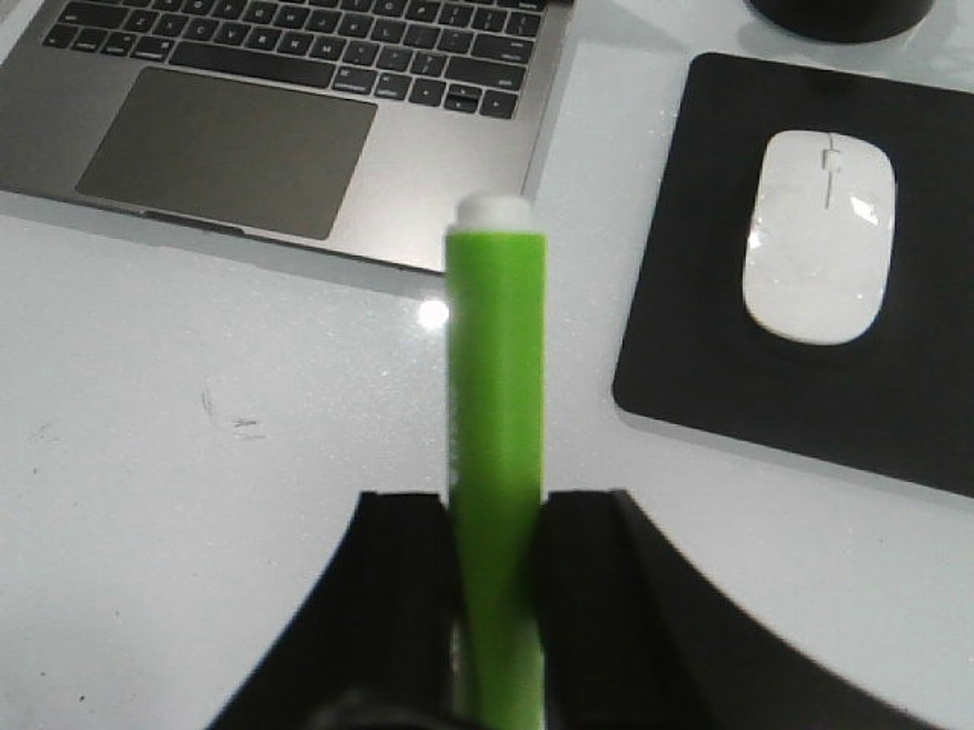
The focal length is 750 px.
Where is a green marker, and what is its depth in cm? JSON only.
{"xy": [495, 247], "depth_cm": 10.1}
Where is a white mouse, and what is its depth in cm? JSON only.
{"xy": [819, 239], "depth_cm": 32.3}
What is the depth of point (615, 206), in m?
0.367
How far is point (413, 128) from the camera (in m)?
0.382
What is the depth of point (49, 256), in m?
0.377
